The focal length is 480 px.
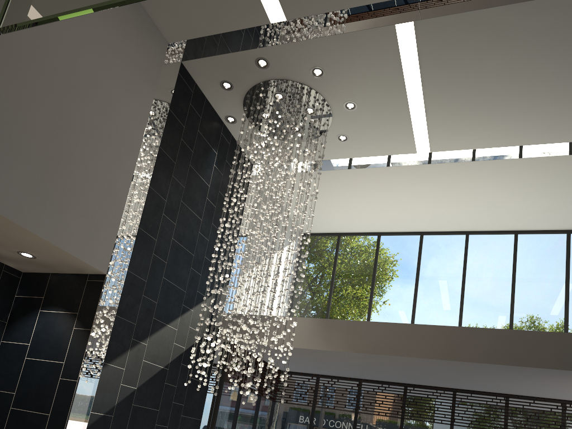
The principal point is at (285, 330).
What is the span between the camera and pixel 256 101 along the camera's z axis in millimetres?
6849

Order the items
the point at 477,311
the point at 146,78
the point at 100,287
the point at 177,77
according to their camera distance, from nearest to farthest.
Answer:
the point at 100,287
the point at 146,78
the point at 177,77
the point at 477,311

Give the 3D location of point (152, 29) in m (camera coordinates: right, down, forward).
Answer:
(-1.60, -3.62, 5.80)

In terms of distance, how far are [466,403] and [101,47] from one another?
298 inches

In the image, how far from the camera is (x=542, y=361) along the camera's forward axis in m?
6.25

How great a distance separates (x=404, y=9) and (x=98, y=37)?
3.23m

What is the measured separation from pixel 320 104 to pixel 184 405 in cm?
465

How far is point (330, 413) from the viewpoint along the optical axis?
370 inches

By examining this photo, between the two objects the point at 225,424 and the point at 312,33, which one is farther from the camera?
the point at 225,424

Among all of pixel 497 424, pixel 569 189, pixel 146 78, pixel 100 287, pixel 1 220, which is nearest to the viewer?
pixel 1 220

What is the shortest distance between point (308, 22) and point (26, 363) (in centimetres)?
499

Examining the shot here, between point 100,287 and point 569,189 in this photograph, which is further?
point 569,189

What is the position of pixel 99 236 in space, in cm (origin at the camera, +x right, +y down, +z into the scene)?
(-202, -102, 521)

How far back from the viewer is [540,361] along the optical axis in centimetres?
625

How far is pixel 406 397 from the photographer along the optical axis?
8.98 meters

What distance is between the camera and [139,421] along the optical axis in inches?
238

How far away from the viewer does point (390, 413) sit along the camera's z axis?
8.93 meters

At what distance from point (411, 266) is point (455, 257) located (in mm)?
848

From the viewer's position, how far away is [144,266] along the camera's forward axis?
19.5ft

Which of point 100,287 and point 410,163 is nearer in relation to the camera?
point 100,287

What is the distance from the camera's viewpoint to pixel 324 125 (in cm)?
711

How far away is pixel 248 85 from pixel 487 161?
3.72 metres

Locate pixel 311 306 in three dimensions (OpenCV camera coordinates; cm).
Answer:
(54, -49, 1020)
